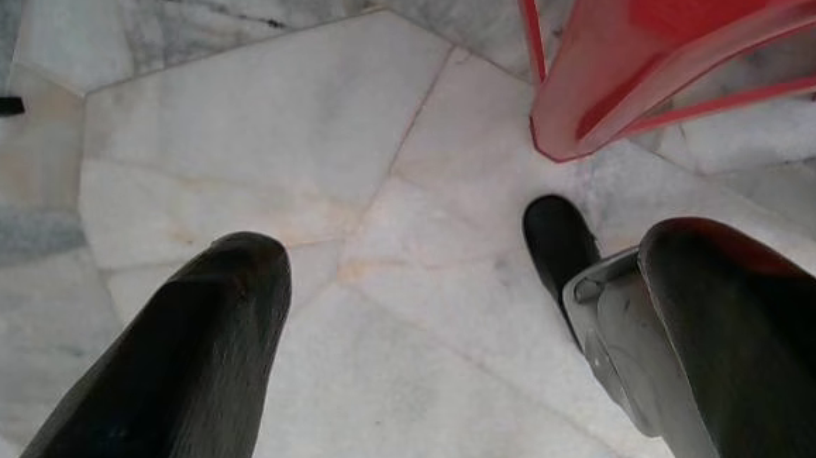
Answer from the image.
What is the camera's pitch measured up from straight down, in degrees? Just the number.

13

